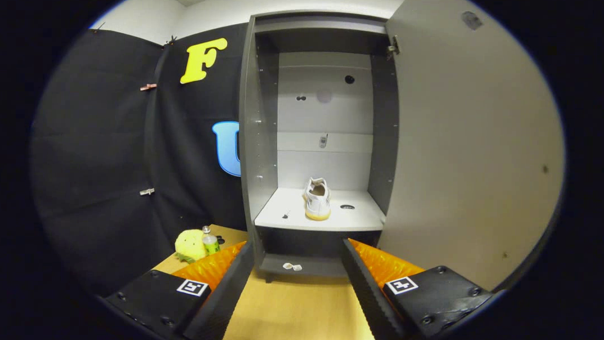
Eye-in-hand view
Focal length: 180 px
1. Compute the depth of the shoe cabinet at column 259, row 142 in camera coordinates. Give it in m. Return JSON.
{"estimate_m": 0.477}
2. Compute the depth of point column 374, row 106 in camera coordinates. Give it in m. Return JSON.
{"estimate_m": 0.586}
3. Compute the depth of point column 271, row 86 in camera coordinates. Give it in m. Return JSON.
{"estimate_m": 0.554}
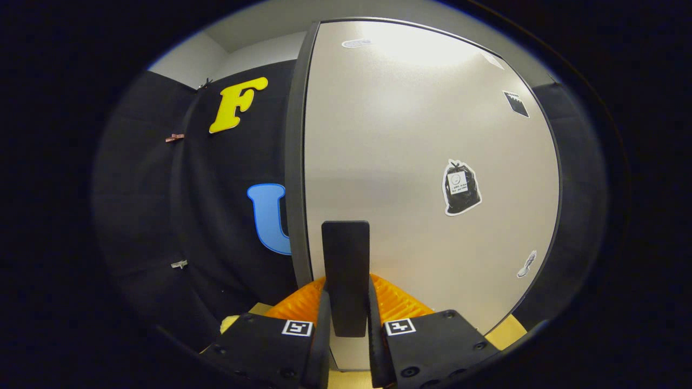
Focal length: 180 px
4. Compute the depth of the black rubbish-bag sticker at column 461, row 187 in camera coordinates. Give it in m. Return JSON.
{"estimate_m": 0.124}
5. Compute the depth of point column 239, row 282 in camera coordinates. Give it in m. Return JSON.
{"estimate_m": 0.623}
6. Compute the depth of the shoe cabinet door at column 421, row 162 in camera coordinates. Give it in m. Return JSON.
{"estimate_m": 0.122}
